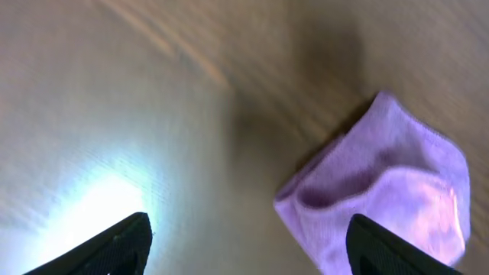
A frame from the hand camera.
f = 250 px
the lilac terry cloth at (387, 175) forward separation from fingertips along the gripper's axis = 3.5 inches
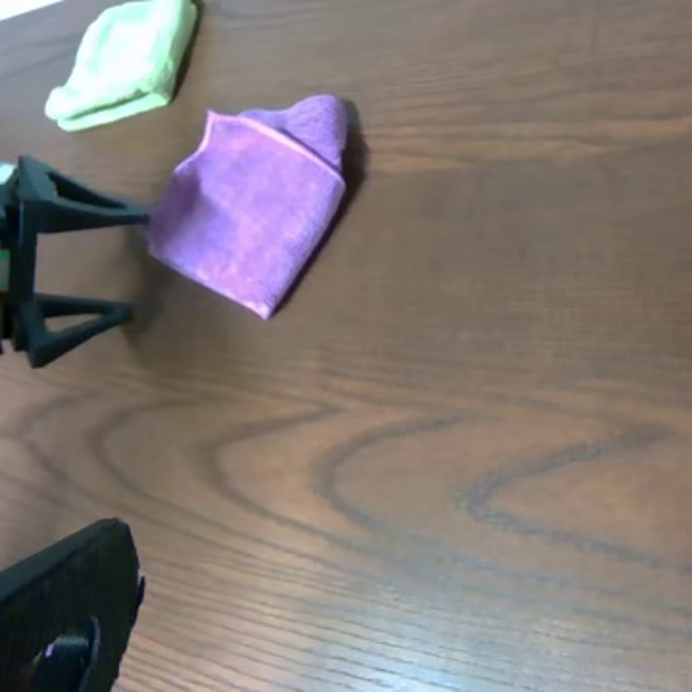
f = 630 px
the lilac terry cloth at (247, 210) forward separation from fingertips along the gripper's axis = 14.6 inches
